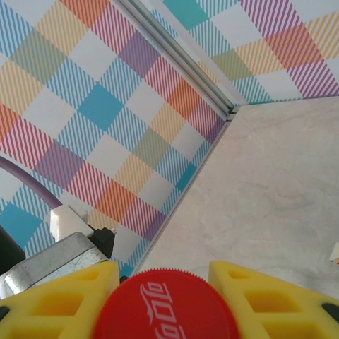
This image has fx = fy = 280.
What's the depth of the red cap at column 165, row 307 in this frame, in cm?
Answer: Around 6.4 cm
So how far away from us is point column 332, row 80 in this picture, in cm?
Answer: Around 55.6 cm
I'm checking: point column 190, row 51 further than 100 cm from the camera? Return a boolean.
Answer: False
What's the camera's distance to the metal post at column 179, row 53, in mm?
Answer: Around 745 mm
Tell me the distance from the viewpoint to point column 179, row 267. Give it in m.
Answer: Around 0.597 m
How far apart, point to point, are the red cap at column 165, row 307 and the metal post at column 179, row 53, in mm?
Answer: Around 763 mm
